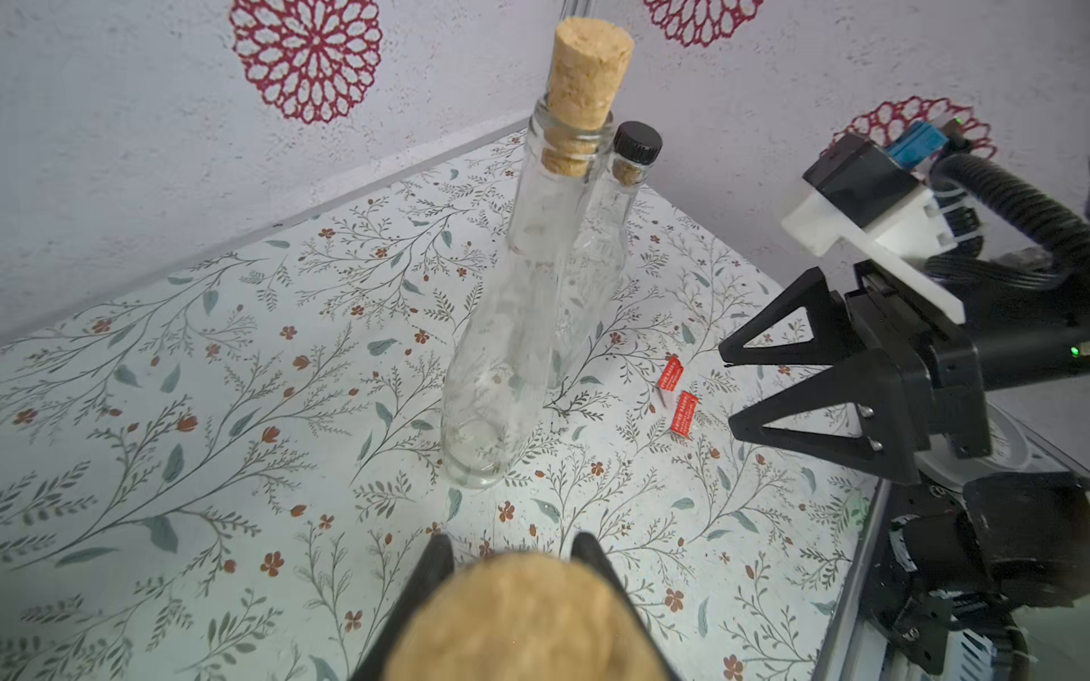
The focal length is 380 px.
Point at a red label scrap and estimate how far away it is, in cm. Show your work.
Location: (687, 403)
Endpoints: (678, 434), (690, 393)
Span in the image = √((690 - 678)² + (434 - 393)²) = 43 px
Physical span ≈ 5.2 cm
Distance from the camera = focal length × physical span / span in the image = 380 × 5.2 / 43 = 46.0 cm
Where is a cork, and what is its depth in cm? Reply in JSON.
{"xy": [592, 46], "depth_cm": 10.0}
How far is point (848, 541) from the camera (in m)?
0.40
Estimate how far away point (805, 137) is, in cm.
54.8
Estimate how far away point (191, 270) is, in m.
0.43
